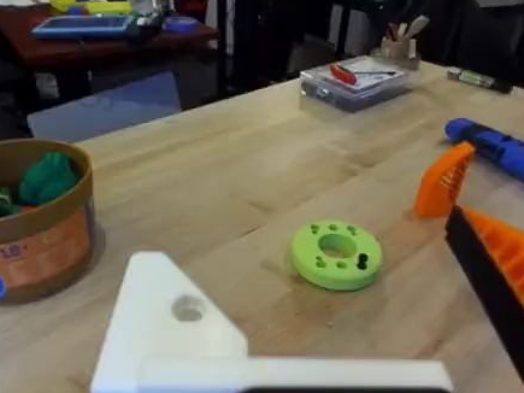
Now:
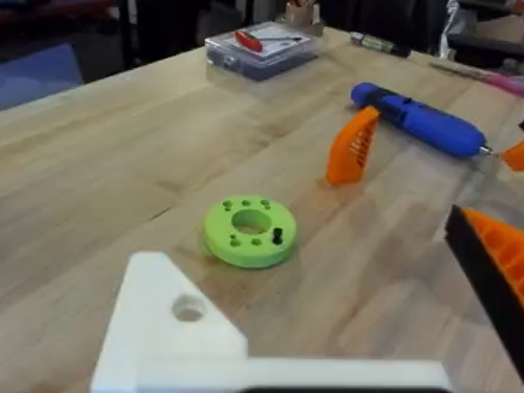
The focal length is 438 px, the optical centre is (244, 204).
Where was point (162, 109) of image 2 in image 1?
[256, 135]
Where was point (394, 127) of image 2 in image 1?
[491, 164]
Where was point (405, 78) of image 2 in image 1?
[505, 115]
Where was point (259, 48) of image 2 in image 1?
[353, 81]
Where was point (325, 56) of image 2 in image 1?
[420, 90]
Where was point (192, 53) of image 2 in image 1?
[287, 84]
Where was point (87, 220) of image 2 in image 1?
[185, 231]
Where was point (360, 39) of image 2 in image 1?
[458, 74]
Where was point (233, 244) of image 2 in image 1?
[318, 265]
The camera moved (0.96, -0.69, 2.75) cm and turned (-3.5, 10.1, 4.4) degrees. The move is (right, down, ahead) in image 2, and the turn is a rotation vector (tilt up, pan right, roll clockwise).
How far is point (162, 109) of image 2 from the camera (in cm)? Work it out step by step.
Match in image 1: (256, 135)
Lens distortion: small
With the camera's turn undone = (256, 135) rotated by (3.5, -10.1, -4.4) degrees = (171, 109)
Disparity in x = 171 − 162 = 9 px, too small to triangulate
Depth ≈ 63.8 cm
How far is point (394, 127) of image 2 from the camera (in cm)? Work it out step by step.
Match in image 1: (491, 164)
Lens distortion: small
With the camera's turn undone = (491, 164) rotated by (3.5, -10.1, -4.4) degrees = (395, 126)
Disparity in x = 395 − 394 = 1 px, too small to triangulate
Depth ≈ 64.5 cm
